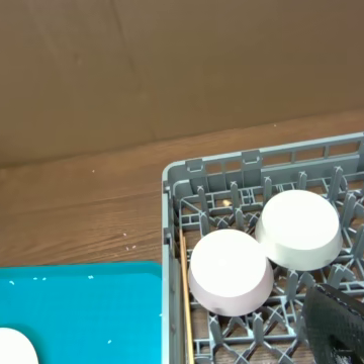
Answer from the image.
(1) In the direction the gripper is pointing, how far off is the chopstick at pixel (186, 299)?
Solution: Roughly 0.292 m ahead of the tips.
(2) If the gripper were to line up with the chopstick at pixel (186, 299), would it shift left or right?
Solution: Right for the chopstick at pixel (186, 299).
